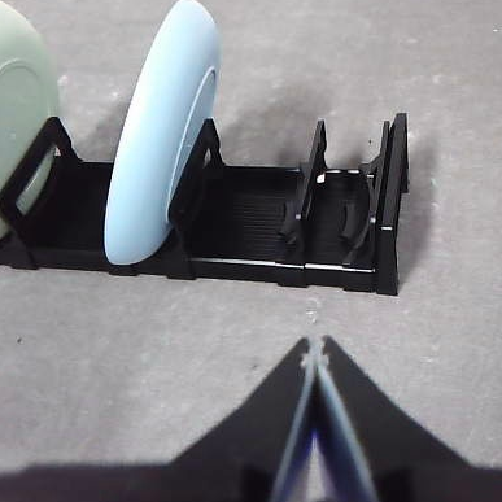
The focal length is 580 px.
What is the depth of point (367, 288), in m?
0.444
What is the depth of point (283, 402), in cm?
9.6
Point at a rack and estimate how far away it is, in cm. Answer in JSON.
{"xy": [322, 238], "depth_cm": 47.6}
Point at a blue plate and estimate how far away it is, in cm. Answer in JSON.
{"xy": [171, 104], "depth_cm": 35.1}
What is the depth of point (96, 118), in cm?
62.9
